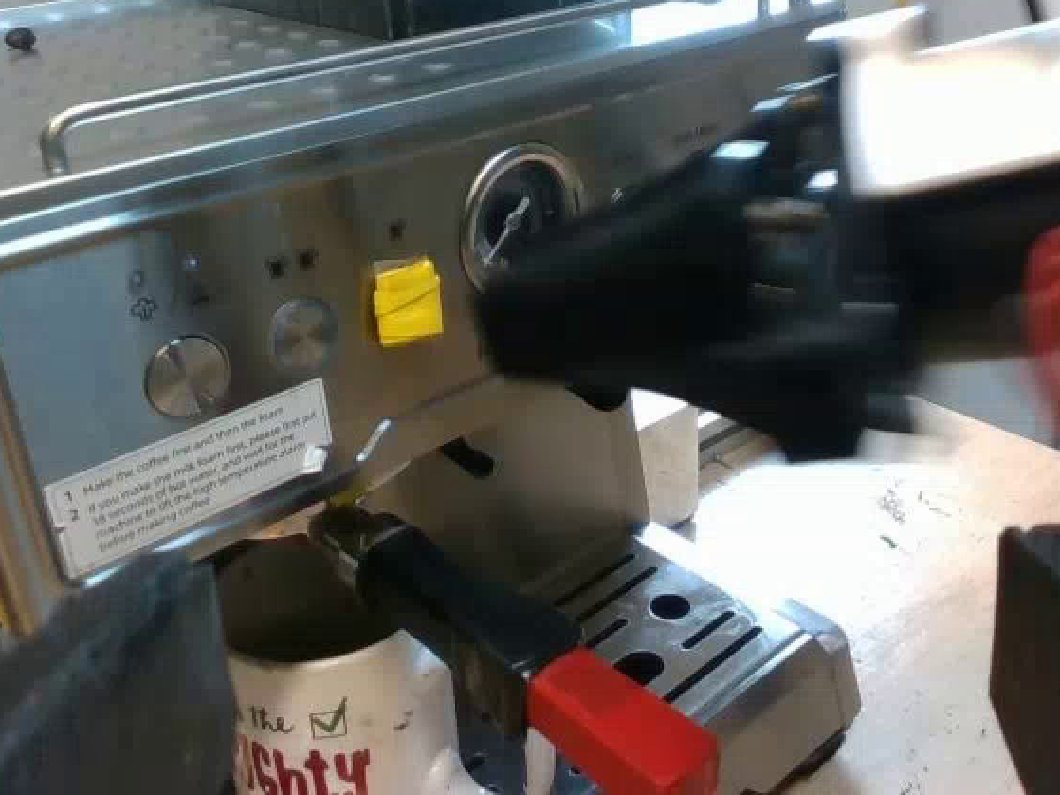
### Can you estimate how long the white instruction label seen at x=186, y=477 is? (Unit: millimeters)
around 69 mm

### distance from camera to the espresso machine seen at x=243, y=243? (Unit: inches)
around 10 in

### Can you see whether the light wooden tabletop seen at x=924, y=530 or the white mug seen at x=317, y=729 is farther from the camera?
the light wooden tabletop

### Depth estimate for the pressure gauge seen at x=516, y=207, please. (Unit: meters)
around 0.32 m

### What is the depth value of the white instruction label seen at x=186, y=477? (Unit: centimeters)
around 27 cm

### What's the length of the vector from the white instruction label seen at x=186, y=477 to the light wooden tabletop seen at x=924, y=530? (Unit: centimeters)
around 50 cm

